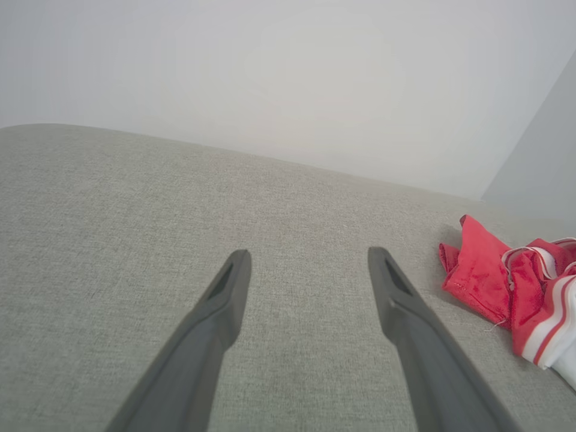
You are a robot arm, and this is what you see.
**Question:** Is the separation between the spot at column 543, row 350 and the camera under 50 cm? True or false?
**Answer:** true

**Question:** Looking at this photo, what's the depth of the spot at column 62, row 90? A rough figure will do.
**Answer:** around 54 cm

**Question:** The spot at column 98, row 384 is how far from the camera? A rough figure will do.
**Answer:** around 17 cm

**Question:** If I'm looking through this camera, how far away is the spot at column 281, row 262? A rough figure will do.
**Answer:** around 26 cm

**Question:** The spot at column 300, row 367 — depth? A rough figure will do.
**Answer:** around 19 cm

**Question:** Which is farther away in this picture, the spot at column 470, row 227 or the spot at column 469, row 99?
**Answer:** the spot at column 469, row 99

**Question:** So how far is the spot at column 300, row 367 from the spot at column 470, row 227? A rough figure will do.
**Answer:** around 21 cm

